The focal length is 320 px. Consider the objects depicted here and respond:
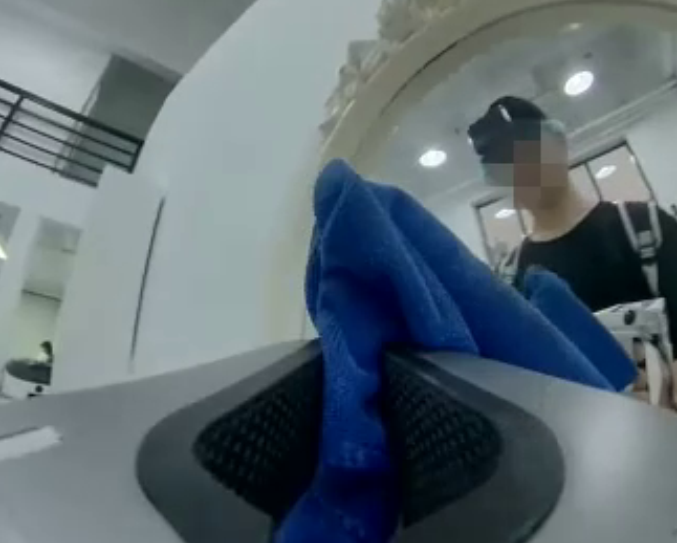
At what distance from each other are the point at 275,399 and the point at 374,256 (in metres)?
0.050

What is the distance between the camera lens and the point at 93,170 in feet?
9.546

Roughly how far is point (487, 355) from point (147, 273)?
116.7 cm

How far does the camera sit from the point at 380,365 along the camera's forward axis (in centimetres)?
10.7

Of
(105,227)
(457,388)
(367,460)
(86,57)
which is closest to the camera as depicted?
(457,388)

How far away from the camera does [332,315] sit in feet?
0.357

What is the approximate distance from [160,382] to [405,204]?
89mm

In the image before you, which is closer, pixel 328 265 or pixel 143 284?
pixel 328 265

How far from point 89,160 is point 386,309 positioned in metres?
4.106

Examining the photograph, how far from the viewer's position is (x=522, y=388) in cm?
7.1

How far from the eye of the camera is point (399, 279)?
0.101 m

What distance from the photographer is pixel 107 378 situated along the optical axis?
923 mm

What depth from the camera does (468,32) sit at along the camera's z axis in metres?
0.221

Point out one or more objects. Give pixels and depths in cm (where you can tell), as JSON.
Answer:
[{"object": "mirror", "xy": [671, 185]}, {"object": "blue cloth", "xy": [376, 328], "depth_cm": 10.7}]

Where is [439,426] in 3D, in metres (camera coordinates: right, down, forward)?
(0.025, 0.041, 0.081)

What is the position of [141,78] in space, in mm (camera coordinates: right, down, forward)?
(-2647, -2339, 3260)

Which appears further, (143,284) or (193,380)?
(143,284)

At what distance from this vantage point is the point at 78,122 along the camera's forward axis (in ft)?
8.958
